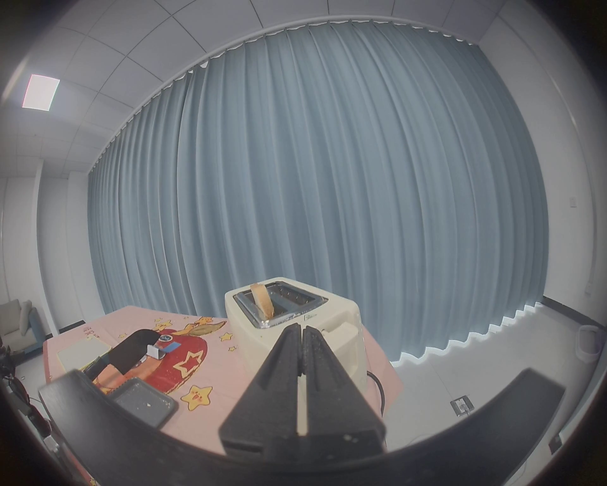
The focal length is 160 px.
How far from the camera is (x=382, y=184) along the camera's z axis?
820mm

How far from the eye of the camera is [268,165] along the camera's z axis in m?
0.933

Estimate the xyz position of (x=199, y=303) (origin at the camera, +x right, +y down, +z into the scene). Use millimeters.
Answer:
(-783, 451, 1067)

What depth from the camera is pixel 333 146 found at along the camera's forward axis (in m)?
0.860

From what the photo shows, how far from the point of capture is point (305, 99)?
2.666 ft

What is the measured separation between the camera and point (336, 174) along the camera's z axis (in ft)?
2.895

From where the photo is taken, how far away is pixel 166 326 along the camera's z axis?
43.7 cm

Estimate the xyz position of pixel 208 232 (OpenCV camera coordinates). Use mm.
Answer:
(-653, -77, 1034)

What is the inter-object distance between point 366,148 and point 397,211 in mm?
395

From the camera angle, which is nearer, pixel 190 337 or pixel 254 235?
pixel 190 337

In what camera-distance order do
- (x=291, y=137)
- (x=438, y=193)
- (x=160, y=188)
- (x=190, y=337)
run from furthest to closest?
(x=160, y=188) → (x=291, y=137) → (x=438, y=193) → (x=190, y=337)

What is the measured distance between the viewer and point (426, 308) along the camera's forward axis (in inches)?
33.26

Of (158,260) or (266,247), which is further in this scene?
(158,260)

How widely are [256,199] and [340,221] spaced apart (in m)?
0.505

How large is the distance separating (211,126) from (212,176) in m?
0.416

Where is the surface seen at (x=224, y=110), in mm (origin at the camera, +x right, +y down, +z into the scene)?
(-572, -968, 919)

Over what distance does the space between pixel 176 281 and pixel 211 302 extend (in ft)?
1.206

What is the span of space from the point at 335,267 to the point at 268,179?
25.50 inches

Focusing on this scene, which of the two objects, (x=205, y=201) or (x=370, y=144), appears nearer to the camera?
(x=370, y=144)

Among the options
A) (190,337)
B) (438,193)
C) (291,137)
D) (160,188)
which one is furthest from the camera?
(160,188)

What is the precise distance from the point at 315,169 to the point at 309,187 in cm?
10.2

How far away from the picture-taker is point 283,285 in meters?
0.283

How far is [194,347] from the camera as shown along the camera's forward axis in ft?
1.089
